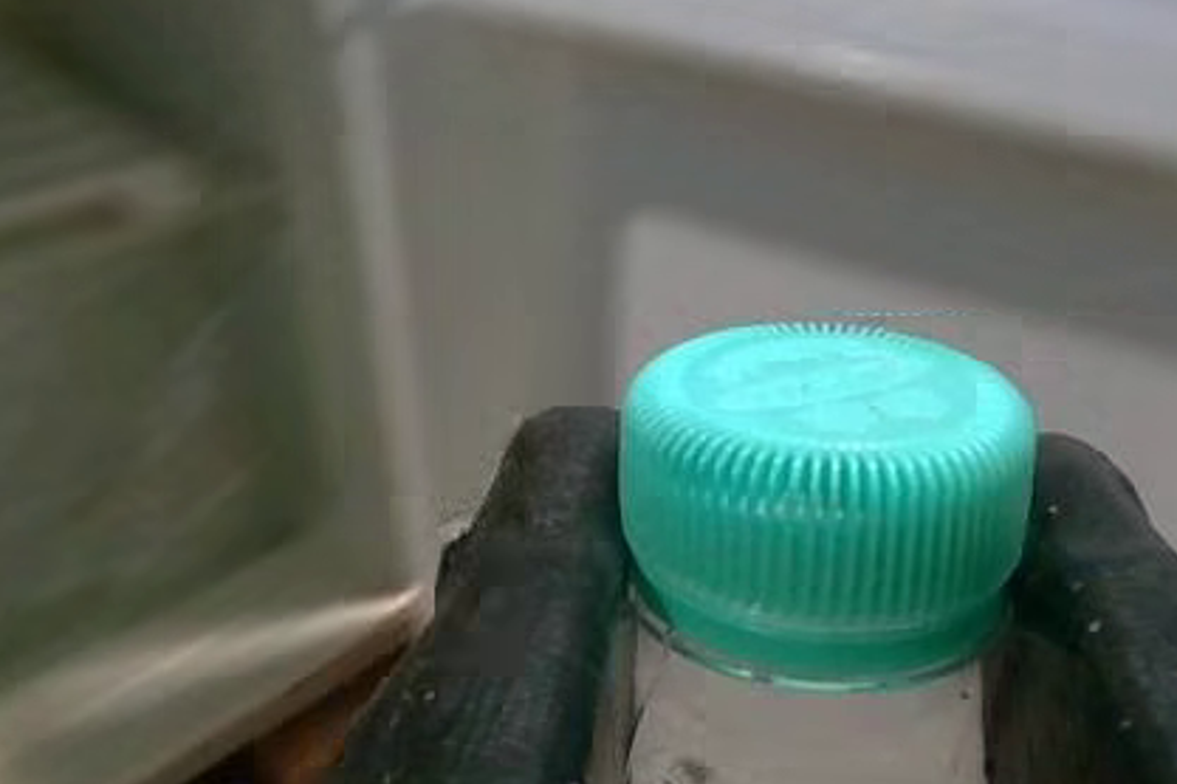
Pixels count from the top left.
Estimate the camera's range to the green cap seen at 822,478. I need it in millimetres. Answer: It's about 71 mm away.
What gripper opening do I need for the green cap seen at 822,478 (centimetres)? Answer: 2.8 cm
